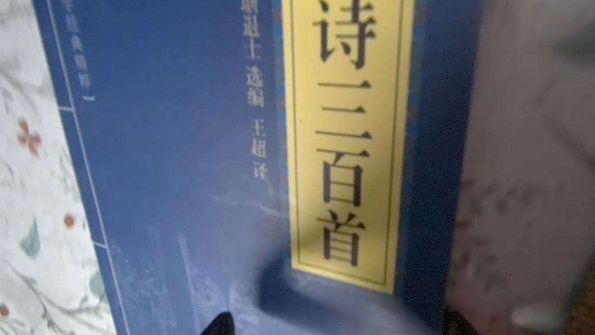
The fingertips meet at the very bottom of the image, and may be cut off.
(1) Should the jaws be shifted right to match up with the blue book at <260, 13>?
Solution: no
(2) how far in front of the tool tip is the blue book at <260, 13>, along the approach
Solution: Around 0.02 m forward.
